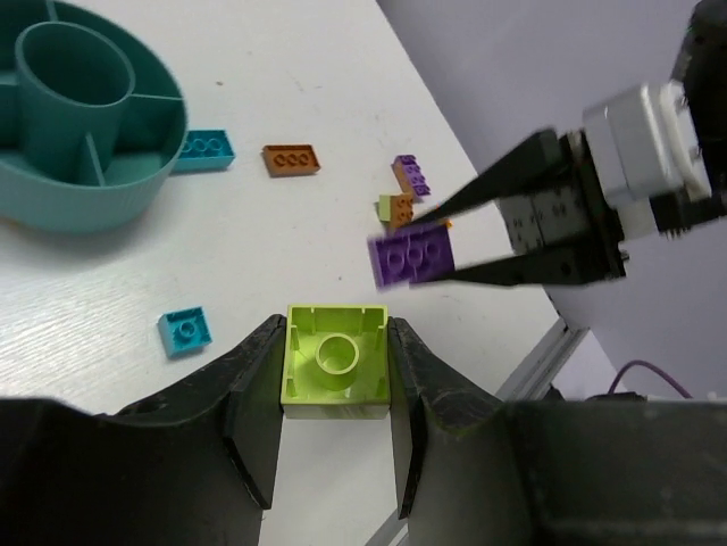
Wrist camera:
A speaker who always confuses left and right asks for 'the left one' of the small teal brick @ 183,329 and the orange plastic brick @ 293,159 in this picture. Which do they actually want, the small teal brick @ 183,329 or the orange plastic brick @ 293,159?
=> the orange plastic brick
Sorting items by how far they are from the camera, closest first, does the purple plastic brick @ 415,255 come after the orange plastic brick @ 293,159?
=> no
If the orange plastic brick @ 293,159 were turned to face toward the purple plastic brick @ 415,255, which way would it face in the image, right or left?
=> right
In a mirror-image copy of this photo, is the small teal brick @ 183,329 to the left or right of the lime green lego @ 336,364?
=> right
